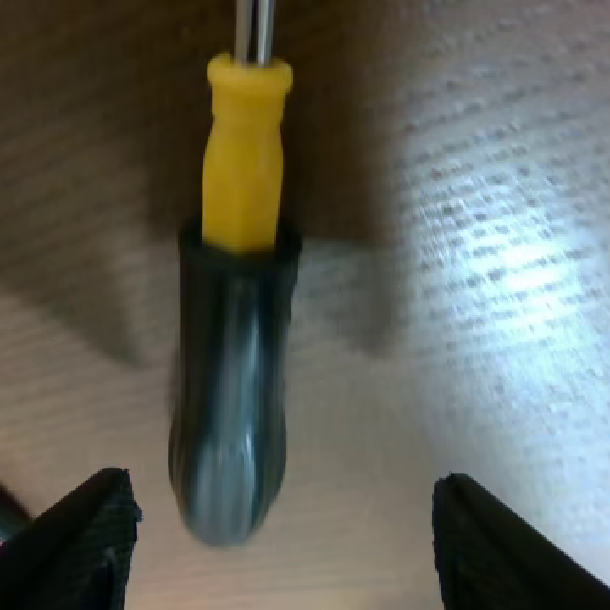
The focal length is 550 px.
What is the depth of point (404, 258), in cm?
9.4
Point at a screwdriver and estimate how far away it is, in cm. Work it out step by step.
Pixel: (239, 248)
Endpoints: (182, 269), (295, 275)
Size in pixels = sqrt((295 - 182)^2 + (275 - 269)^2) = 113 px
Actual size ≈ 1.6 cm
Depth = focal length * actual size / size in pixels = 550 * 1.6 / 113 = 7.8 cm
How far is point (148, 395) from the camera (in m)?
0.12
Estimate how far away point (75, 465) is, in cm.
13.2
